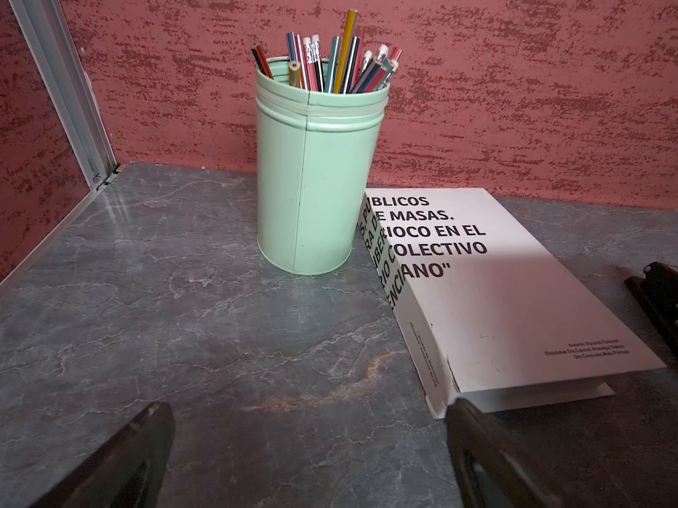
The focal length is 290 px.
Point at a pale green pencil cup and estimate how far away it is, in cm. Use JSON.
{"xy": [318, 131], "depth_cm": 19.3}
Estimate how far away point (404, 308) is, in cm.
23.8
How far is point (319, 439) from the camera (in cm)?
18.4
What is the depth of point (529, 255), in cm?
26.7
